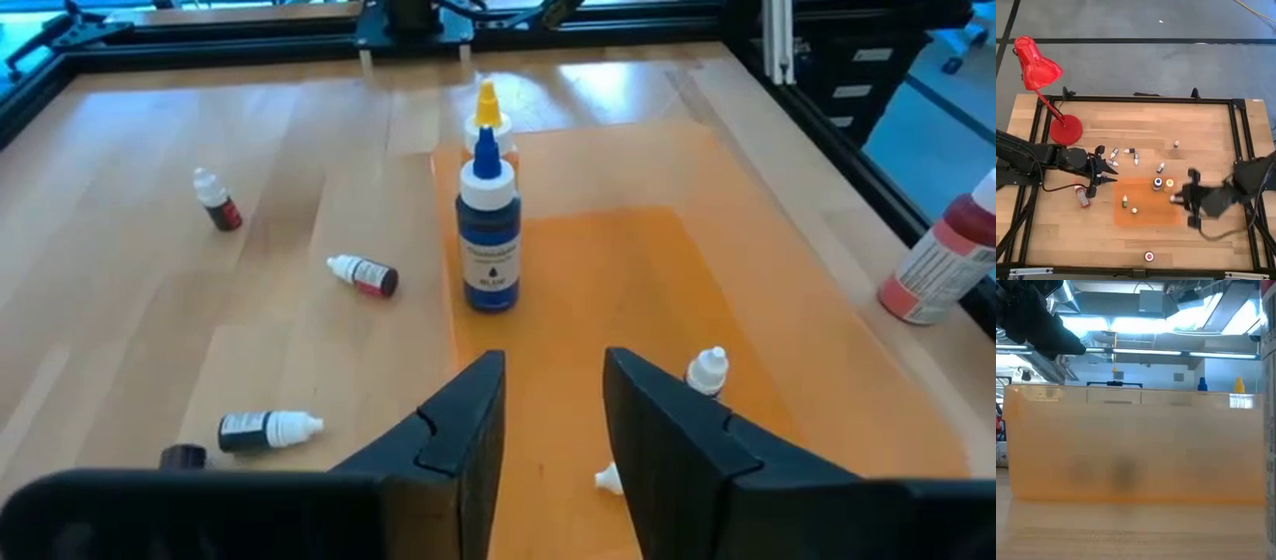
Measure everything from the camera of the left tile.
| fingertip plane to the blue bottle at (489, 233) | 160 mm. |
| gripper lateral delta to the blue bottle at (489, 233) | Left: 18 mm. |
